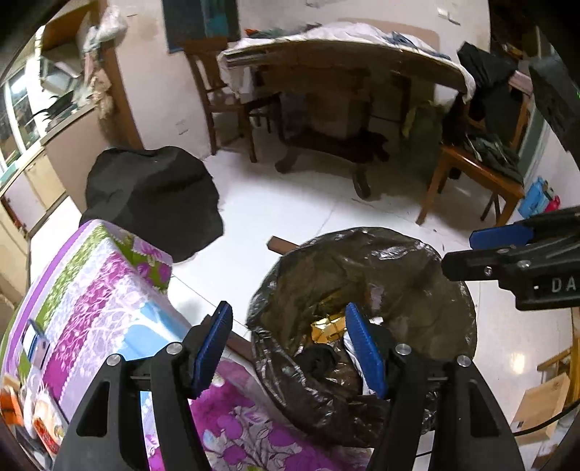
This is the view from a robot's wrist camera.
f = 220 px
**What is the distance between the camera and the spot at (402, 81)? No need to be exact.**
107 cm or so.

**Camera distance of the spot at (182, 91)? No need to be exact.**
Roughly 108 cm from the viewpoint.

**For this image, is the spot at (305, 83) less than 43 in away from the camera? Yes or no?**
yes

